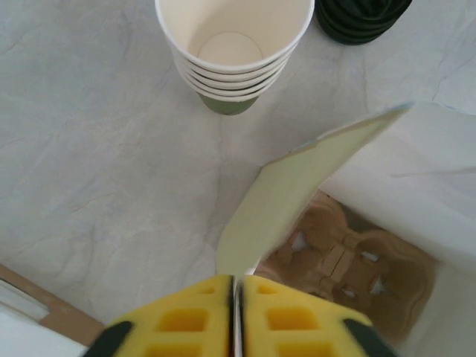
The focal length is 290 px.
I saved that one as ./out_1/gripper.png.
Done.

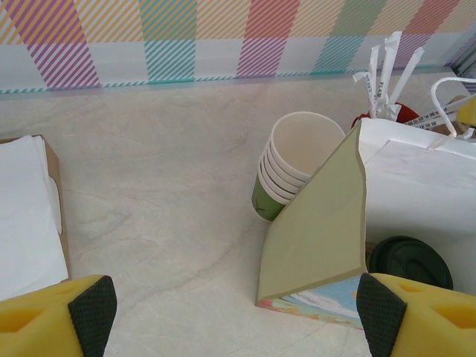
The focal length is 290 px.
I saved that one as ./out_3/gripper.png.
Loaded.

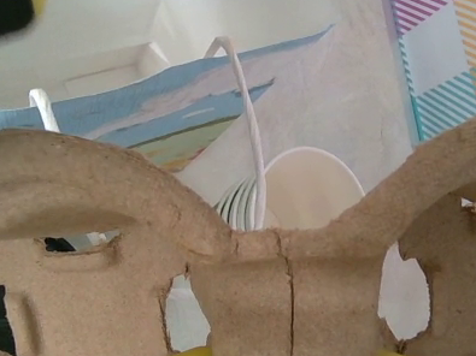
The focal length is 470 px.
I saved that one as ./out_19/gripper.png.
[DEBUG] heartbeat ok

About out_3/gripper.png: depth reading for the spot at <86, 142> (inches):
18.3
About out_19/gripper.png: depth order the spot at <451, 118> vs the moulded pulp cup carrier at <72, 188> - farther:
spot at <451, 118>
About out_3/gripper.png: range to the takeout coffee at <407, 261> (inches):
12.5
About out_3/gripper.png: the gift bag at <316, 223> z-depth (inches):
9.5
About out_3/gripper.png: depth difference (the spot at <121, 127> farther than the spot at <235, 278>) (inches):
3.4
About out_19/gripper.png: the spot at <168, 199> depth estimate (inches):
2.7
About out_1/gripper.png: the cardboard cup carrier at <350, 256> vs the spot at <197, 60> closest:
spot at <197, 60>
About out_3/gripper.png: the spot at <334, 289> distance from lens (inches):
7.9
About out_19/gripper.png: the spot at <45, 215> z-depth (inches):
3.1
